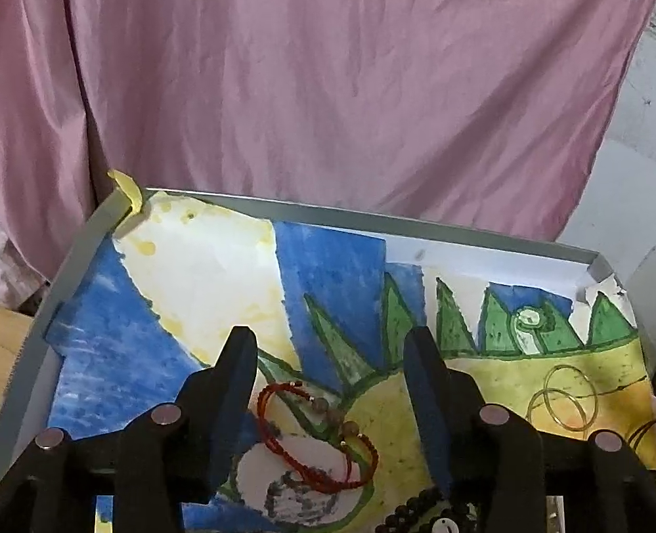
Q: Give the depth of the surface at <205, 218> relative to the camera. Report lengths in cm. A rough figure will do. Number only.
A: 23
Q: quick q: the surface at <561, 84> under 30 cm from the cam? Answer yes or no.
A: no
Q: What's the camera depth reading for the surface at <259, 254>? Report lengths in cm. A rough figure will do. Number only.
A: 23
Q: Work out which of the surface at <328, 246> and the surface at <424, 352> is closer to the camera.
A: surface at <424, 352>
